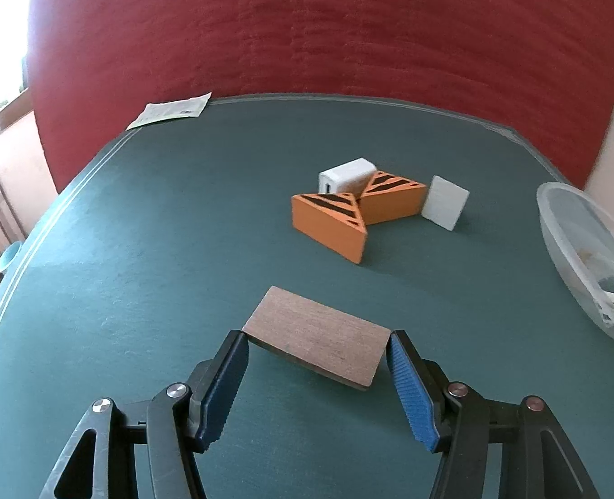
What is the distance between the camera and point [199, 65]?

44 centimeters.

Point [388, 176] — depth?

21 centimeters.

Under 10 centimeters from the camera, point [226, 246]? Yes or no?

No.

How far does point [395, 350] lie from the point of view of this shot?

11 centimeters.

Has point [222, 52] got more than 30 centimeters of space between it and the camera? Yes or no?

Yes.

